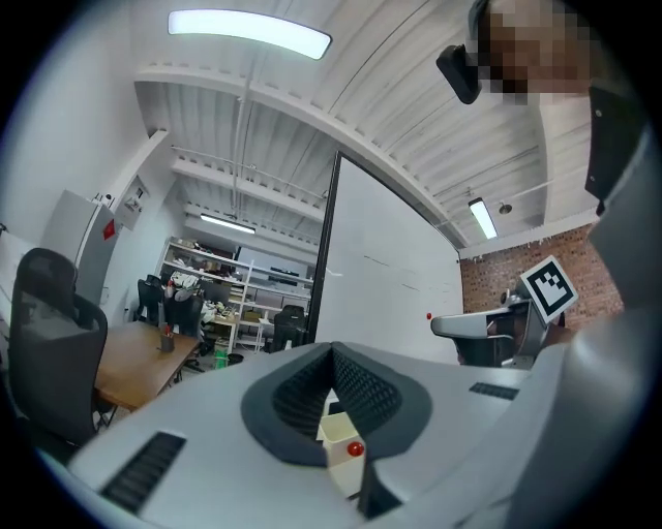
[request] Which is further into the scene, point (341, 199) or point (453, 279)?
[reply] point (453, 279)
[request] Guess how far point (234, 354) is from the lens. In m, please.
[reply] 2.26
[request] From the camera's point of view, is point (371, 118) more than 3 m away?
[reply] no
